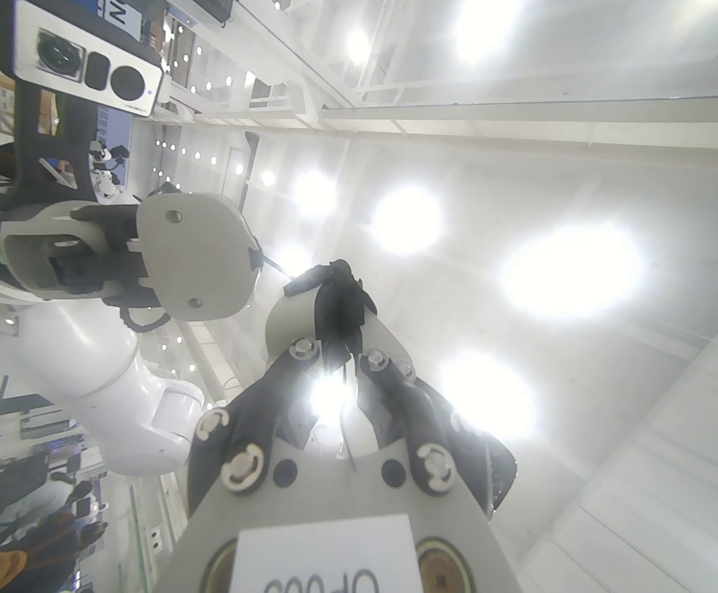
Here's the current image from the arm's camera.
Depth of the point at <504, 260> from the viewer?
approximately 3.90 m
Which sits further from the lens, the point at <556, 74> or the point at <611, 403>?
the point at <611, 403>
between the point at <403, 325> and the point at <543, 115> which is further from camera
the point at <403, 325>
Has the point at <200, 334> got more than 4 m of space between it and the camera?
yep
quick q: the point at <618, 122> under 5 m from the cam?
yep
